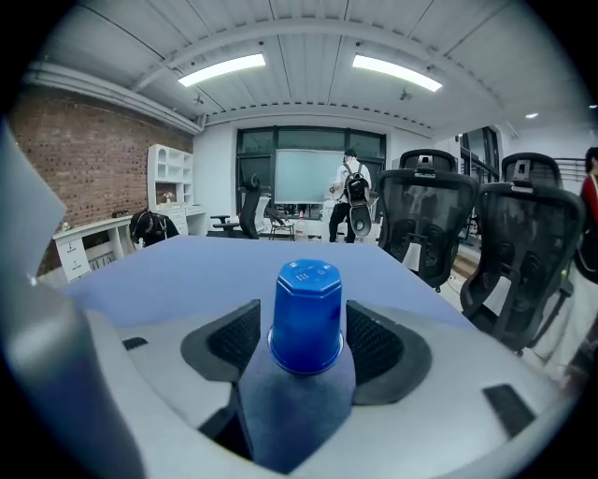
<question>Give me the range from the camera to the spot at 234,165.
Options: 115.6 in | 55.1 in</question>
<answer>115.6 in</answer>
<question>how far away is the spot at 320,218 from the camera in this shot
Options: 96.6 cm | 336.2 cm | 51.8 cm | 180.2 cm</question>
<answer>336.2 cm</answer>
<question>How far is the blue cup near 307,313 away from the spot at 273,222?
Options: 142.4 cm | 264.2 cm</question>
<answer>264.2 cm</answer>
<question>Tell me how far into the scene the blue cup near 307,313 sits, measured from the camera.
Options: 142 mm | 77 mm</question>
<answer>77 mm</answer>
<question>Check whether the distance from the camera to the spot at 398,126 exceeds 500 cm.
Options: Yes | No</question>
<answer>No</answer>
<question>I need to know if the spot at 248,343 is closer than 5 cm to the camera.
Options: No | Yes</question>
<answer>No</answer>
